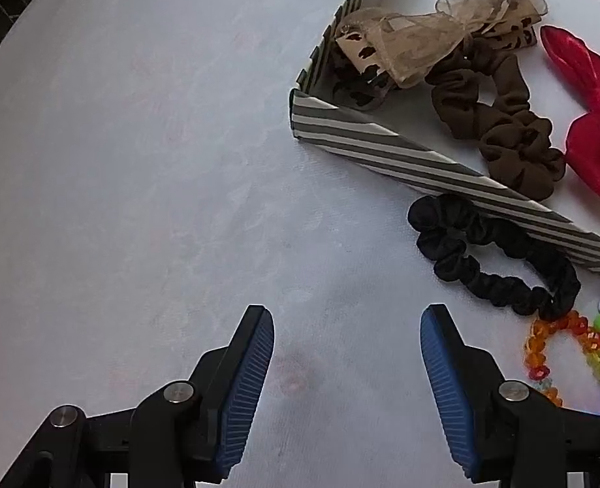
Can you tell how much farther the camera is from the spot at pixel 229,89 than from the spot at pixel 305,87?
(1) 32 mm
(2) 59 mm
1
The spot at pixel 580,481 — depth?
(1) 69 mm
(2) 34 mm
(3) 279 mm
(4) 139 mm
4
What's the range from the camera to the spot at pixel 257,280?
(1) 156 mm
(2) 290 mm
1
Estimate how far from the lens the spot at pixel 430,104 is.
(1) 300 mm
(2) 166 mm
2
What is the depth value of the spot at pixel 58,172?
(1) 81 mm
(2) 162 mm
2
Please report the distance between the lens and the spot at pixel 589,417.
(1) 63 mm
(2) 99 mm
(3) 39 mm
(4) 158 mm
1
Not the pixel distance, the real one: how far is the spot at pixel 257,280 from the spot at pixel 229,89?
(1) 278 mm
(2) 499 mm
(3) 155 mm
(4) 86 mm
4
